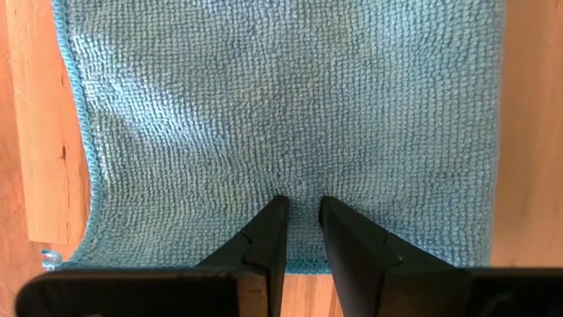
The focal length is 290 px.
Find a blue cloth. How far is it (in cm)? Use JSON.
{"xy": [252, 99], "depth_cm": 9.8}
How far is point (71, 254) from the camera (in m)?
0.113
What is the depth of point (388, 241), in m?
0.069
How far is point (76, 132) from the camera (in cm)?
10.3
